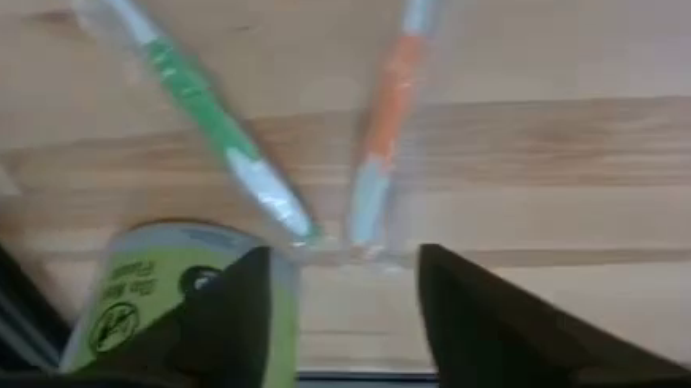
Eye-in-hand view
The distance between the camera and the green toothbrush at pixel column 148, row 48 comes out to 17.0 cm.
As far as I can tell, pixel column 238, row 187 is 22.4 cm from the camera.
Of the two, pixel column 282, row 258 and pixel column 371, row 344, the farther is pixel column 371, row 344.
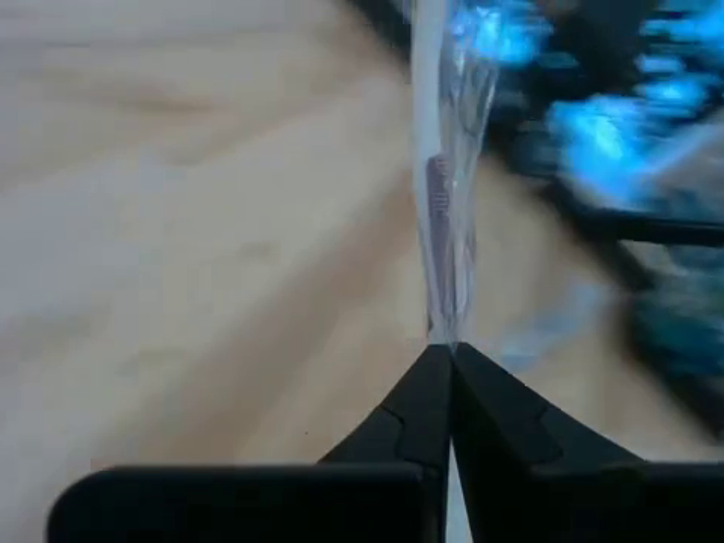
The distance between the camera and pixel column 335, row 367 comes out to 22.5 cm.
As far as I can tell, pixel column 205, row 358 is 19.3 cm from the camera.
Of the two, pixel column 183, row 398 and pixel column 509, row 463, the farther is pixel column 183, row 398.
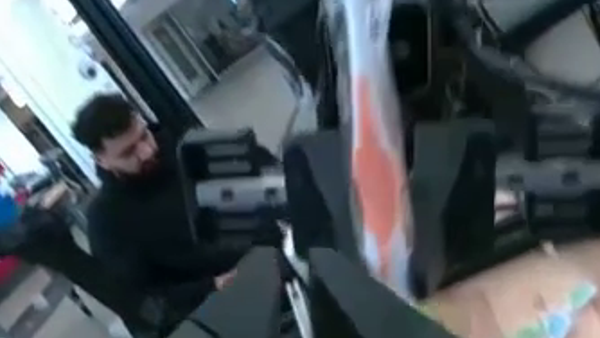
The distance between the camera and the toothbrush at pixel column 354, row 115 comes out to 14.4 cm.
As far as I can tell, pixel column 573, row 108 is 24.5 cm from the camera.
Of the two, pixel column 223, row 195 and pixel column 88, row 263, the farther is pixel column 88, row 263.
